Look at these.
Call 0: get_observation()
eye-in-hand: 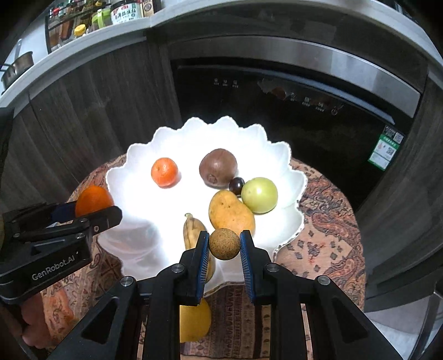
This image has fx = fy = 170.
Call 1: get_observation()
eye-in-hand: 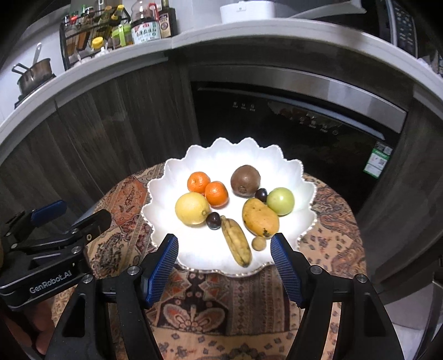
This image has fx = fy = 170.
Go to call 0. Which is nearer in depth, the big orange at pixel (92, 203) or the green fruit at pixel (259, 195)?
the big orange
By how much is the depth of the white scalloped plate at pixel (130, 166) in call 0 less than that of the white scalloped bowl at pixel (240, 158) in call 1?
10.7 centimetres
